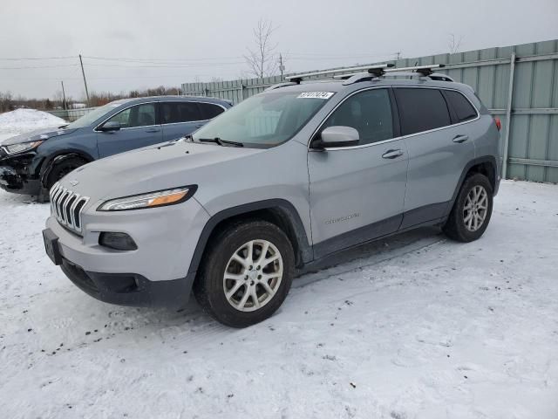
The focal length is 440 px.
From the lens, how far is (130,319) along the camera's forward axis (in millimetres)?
3469

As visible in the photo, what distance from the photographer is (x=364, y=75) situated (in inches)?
161

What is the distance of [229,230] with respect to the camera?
10.0 ft

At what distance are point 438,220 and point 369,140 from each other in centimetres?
137

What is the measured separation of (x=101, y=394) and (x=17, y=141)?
6.30m

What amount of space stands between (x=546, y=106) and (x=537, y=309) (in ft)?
19.3

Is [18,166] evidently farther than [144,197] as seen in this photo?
Yes

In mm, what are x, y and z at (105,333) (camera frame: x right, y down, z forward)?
(-1295, 919, 3291)

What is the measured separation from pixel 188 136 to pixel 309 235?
5.54 ft

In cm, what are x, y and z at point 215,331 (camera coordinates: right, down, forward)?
(-47, 89, 325)

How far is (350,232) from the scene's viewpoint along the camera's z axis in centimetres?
376

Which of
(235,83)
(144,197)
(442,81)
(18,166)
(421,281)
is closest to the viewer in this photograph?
(144,197)

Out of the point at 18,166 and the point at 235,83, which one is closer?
the point at 18,166

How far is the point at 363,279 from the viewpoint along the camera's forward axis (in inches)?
160

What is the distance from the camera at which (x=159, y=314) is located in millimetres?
3535

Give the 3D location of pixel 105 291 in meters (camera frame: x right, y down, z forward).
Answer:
(-1.13, 0.53, 2.89)

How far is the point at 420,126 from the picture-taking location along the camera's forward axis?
434 cm

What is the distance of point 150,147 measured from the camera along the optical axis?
13.6 feet

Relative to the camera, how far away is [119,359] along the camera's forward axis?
116 inches

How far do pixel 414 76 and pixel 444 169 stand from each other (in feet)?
3.56

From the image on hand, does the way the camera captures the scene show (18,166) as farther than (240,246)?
Yes

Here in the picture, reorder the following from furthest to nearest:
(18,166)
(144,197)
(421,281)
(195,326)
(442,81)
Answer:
(18,166) > (442,81) > (421,281) > (195,326) > (144,197)

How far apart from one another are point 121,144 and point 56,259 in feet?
16.8
